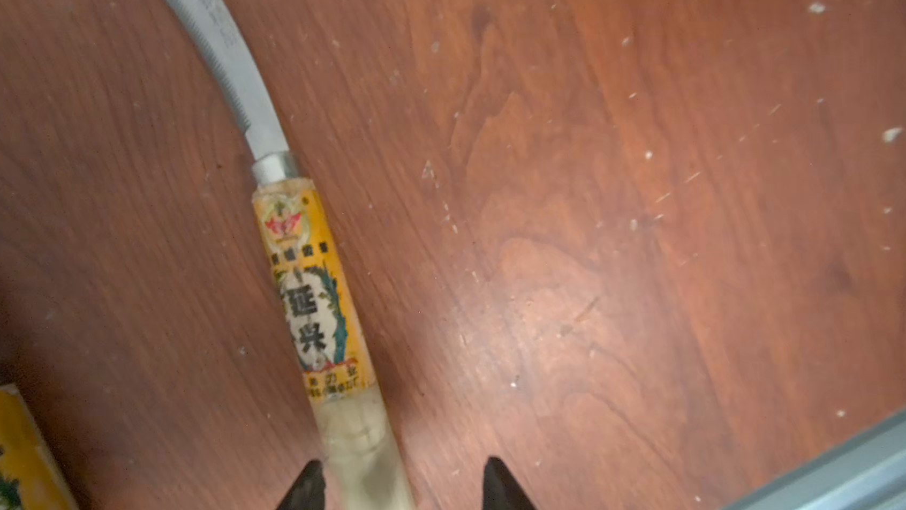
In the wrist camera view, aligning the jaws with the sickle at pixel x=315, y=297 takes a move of 3 cm left and 3 cm up.
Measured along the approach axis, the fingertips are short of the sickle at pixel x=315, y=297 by 3 cm.
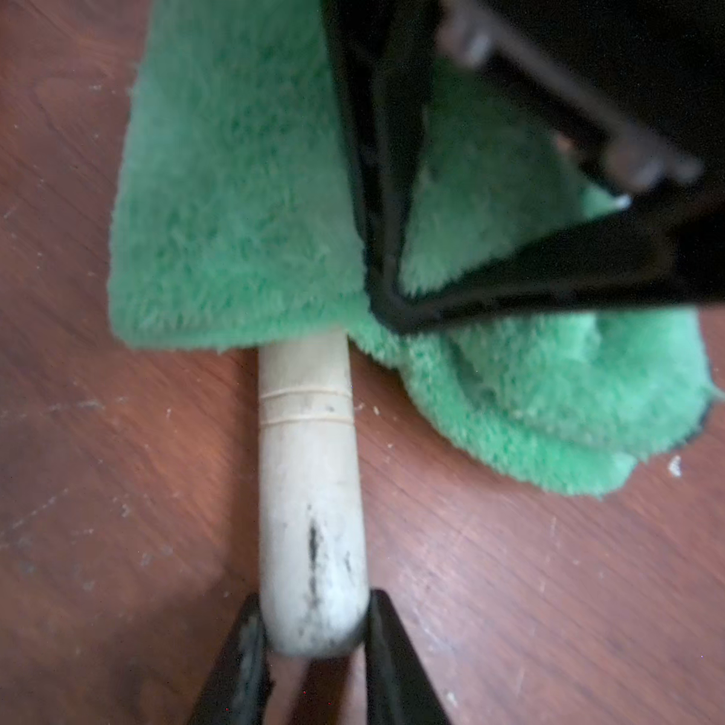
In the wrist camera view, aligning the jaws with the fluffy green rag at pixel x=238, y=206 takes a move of 2 cm left and 8 cm up.
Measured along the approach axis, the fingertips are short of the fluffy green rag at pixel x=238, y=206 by 2 cm.
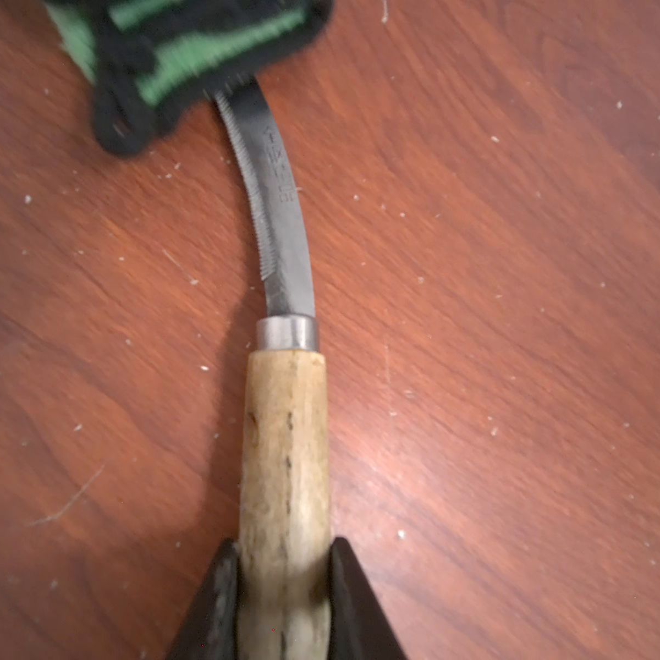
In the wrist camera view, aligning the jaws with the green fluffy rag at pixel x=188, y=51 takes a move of 3 cm left and 11 cm up.
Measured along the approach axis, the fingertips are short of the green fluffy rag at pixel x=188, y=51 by 6 cm.
